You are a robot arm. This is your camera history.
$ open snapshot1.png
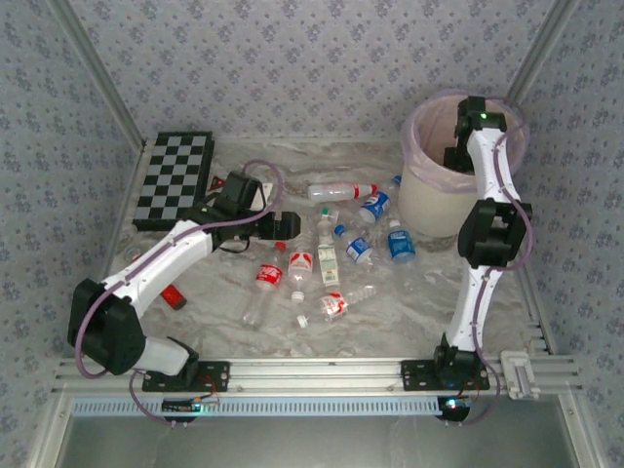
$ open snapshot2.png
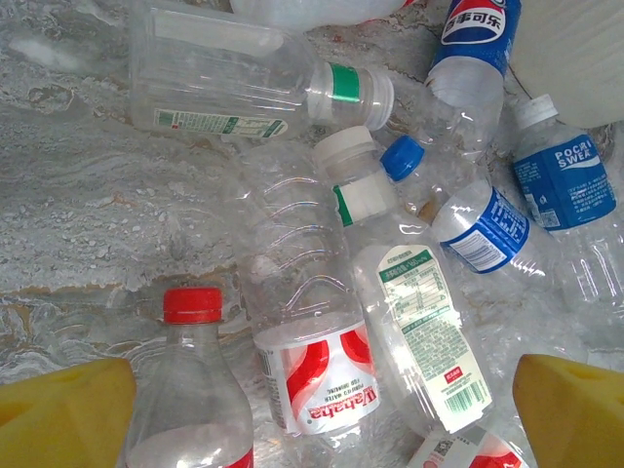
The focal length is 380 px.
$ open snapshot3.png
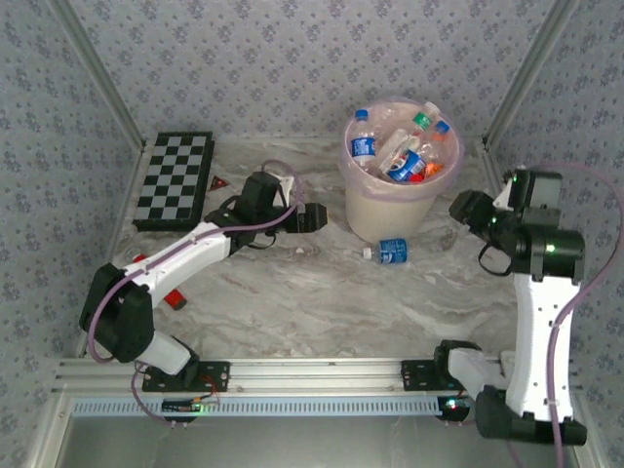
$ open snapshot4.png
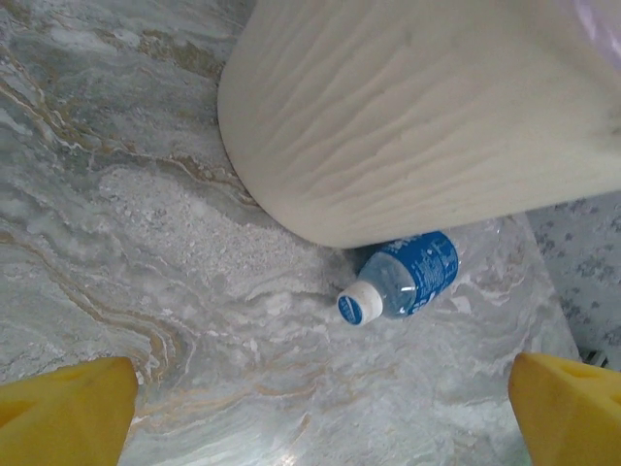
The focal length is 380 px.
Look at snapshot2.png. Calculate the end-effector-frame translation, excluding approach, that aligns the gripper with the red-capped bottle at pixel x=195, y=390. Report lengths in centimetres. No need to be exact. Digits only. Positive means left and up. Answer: 6, -8
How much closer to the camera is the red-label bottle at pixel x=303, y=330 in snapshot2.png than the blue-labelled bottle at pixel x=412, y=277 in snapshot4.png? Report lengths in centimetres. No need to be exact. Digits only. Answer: 10
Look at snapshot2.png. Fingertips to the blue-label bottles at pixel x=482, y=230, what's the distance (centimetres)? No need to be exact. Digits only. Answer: 21
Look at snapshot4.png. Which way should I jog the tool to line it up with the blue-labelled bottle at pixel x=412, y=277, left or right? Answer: right
